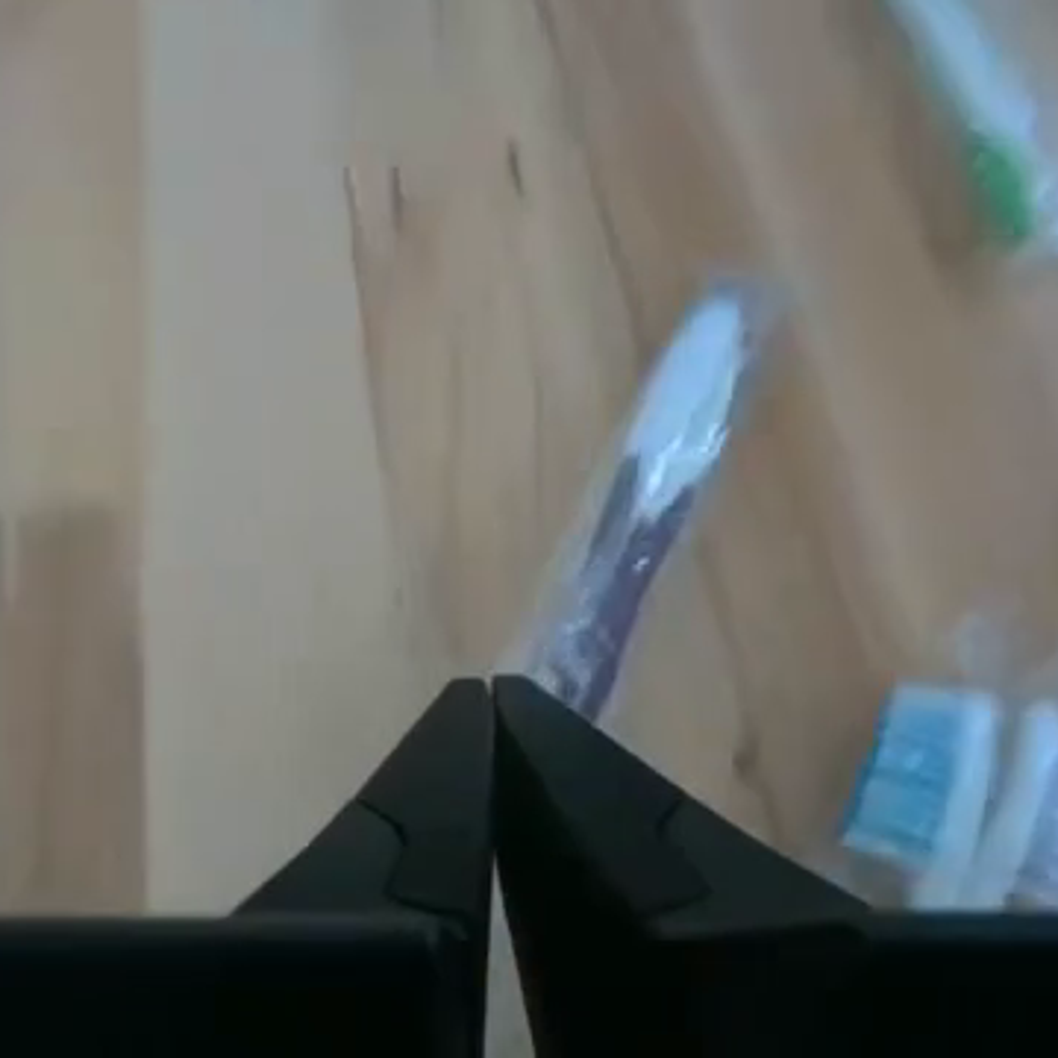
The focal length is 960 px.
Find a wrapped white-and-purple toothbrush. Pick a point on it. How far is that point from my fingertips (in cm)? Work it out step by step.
Where the fingertips would meet: pixel (497, 704), depth ~ 11.0 cm
Wrapped white-and-purple toothbrush: pixel (642, 504), depth ~ 17.1 cm
Ahead = object depth - fingertip depth = 17.1 - 11.0 = 6.1 cm
Right of the fingertips ~ 3.2 cm
Down from the fingertips ~ -2.5 cm
Distance = sqrt(ahead**2 + right**2 + down**2) = sqrt(6.1**2 + 3.2**2 + (-2.5)**2) = 7.3 cm
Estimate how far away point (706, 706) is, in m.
0.156
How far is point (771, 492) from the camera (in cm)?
17.2
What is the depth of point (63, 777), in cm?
15.2
